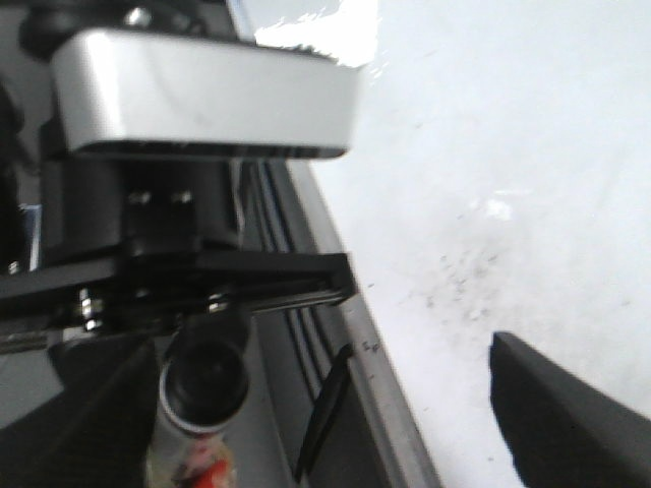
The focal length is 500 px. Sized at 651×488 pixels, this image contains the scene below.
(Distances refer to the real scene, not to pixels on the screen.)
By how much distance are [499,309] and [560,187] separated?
0.075 metres

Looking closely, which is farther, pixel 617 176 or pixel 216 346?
pixel 617 176

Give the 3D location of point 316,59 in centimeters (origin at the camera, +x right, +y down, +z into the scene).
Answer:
(-0.3, -4.3, 12.4)

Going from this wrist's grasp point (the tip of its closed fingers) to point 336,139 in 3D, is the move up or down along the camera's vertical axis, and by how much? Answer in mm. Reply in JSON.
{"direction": "up", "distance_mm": 56}

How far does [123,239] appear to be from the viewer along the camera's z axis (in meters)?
0.144

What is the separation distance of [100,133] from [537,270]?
233 millimetres

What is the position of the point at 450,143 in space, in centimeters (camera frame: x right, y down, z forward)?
(8.2, -6.1, 33.9)

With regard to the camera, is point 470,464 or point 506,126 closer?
point 470,464

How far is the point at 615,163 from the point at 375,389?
18.1 centimetres

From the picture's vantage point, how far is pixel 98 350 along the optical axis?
0.145 meters

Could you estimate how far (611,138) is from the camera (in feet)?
0.879

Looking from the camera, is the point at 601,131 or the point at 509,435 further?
the point at 601,131

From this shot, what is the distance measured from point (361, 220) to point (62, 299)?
0.797 feet

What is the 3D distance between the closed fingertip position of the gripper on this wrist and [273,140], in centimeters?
5.7

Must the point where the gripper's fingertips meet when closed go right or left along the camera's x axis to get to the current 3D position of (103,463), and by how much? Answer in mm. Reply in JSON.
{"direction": "left", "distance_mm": 39}

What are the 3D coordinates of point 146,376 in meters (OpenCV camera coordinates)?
(-0.037, 0.029, 0.103)

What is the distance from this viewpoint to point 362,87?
1.396ft

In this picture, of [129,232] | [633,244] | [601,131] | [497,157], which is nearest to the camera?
[129,232]

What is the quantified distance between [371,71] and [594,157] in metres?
0.211

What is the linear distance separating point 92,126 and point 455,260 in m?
0.240

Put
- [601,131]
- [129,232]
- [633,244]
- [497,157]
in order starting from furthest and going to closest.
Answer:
[497,157] → [601,131] → [633,244] → [129,232]

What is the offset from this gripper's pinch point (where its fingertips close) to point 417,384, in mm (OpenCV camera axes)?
(50, 55, 170)

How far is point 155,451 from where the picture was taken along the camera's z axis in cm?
12.3

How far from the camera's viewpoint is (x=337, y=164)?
1.343 ft

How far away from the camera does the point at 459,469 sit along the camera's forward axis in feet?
0.836

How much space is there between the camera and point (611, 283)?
0.242 meters

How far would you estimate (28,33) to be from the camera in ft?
0.525
